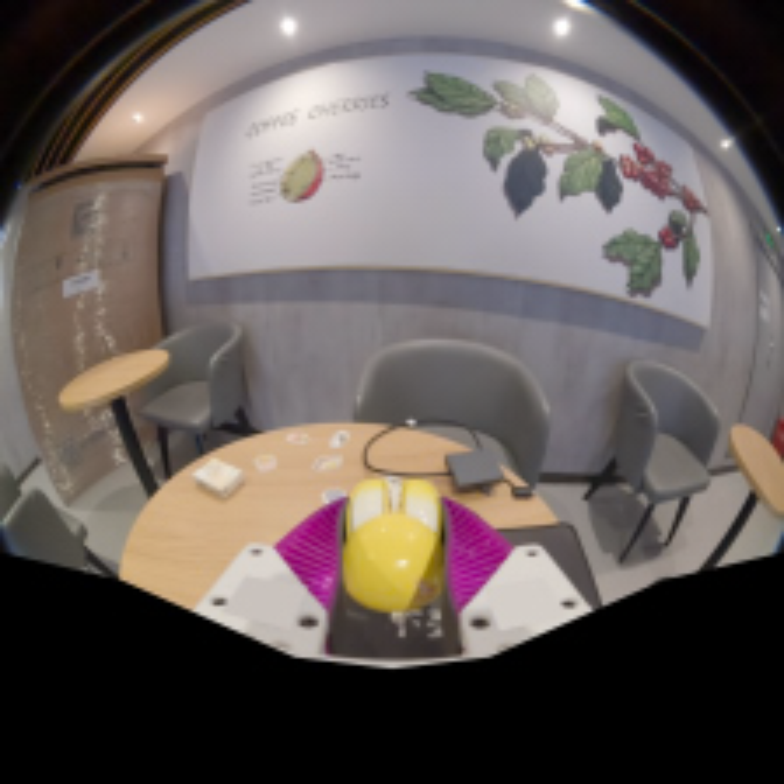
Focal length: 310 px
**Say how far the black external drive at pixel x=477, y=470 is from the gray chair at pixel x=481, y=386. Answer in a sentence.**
A straight line from the black external drive at pixel x=477, y=470 to the gray chair at pixel x=481, y=386 would be 0.787 m long.

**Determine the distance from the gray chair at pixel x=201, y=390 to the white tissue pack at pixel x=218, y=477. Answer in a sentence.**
The gray chair at pixel x=201, y=390 and the white tissue pack at pixel x=218, y=477 are 1.407 m apart.

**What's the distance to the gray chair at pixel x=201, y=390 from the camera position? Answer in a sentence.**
The z-distance from the camera to the gray chair at pixel x=201, y=390 is 1.481 m.

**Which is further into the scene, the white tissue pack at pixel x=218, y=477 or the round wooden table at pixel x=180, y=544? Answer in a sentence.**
When the white tissue pack at pixel x=218, y=477 and the round wooden table at pixel x=180, y=544 are compared by camera distance, the farther is the white tissue pack.

